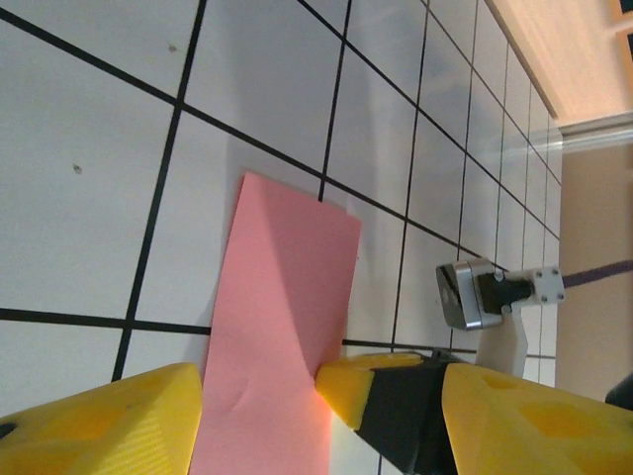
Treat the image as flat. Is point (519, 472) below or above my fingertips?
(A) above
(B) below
B

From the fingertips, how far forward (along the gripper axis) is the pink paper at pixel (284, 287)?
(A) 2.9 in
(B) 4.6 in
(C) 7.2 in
B

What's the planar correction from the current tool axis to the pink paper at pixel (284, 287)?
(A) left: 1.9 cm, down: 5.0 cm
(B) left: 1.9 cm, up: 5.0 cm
A

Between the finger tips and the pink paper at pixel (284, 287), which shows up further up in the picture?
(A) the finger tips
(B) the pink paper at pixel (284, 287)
B

